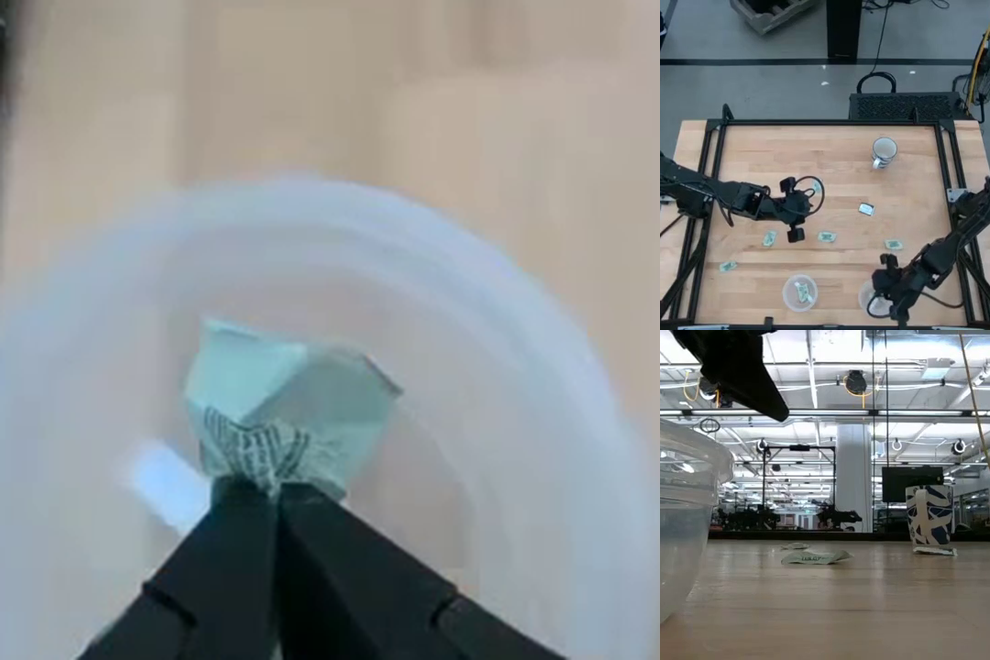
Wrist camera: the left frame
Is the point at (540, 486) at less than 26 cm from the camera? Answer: yes
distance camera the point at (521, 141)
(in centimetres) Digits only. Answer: 18.4
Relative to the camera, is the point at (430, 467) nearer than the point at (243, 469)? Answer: no
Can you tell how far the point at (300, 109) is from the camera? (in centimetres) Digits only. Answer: 19.4
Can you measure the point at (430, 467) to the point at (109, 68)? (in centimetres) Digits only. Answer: 11.8
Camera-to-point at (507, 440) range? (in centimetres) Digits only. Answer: 17.1
